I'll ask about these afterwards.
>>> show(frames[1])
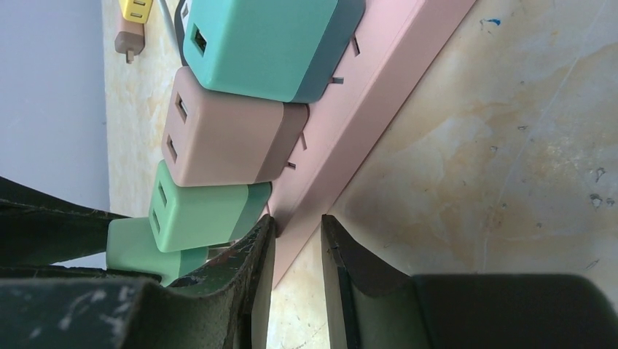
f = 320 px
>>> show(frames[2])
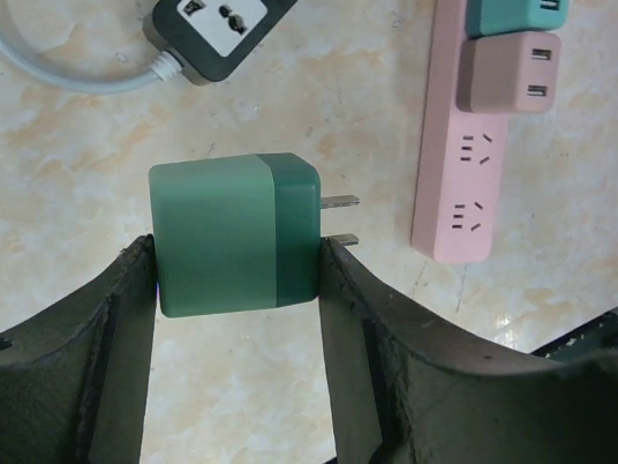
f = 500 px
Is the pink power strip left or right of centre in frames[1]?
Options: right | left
right
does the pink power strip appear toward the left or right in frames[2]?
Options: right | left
right
